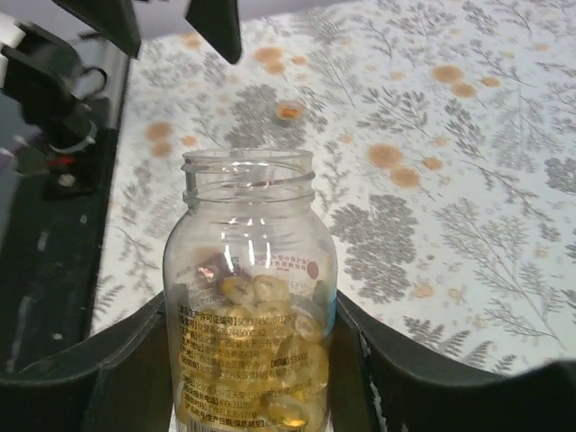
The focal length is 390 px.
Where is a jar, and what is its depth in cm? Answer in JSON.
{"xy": [250, 329], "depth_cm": 9.8}
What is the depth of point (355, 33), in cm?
61.3
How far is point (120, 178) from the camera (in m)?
0.50
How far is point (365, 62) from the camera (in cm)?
56.9
